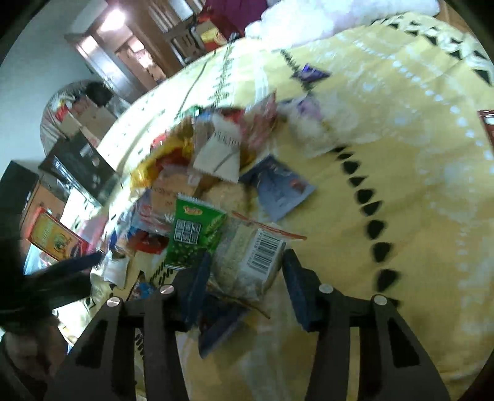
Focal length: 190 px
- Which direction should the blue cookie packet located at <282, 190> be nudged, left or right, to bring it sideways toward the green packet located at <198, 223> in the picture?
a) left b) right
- a
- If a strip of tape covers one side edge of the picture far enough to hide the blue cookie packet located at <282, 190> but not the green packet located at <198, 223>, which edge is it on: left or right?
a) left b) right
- b
